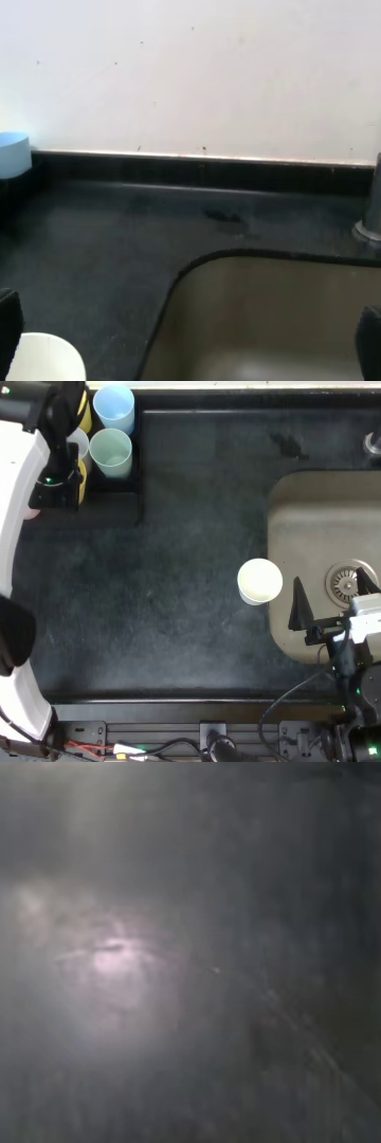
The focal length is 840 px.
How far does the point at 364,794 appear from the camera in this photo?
0.218m

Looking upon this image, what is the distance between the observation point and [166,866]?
233 millimetres

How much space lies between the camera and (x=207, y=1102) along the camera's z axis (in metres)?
0.247

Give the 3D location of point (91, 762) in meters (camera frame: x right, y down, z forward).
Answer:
(-0.024, -0.049, 0.230)

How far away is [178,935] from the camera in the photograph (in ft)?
0.776

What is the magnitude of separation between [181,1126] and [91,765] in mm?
105

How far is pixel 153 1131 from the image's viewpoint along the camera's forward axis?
0.830ft

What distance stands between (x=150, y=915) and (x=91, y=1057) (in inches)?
1.84

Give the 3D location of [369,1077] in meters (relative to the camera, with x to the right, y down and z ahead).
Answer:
(0.052, 0.036, 0.236)

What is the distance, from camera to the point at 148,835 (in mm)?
232

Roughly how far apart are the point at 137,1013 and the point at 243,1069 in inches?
1.35

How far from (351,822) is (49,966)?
94mm

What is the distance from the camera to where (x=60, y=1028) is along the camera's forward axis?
25.1cm

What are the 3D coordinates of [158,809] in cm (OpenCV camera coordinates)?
(-0.7, -3.7, 23.0)

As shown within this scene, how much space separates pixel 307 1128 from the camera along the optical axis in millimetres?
243

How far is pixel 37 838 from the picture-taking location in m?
0.238
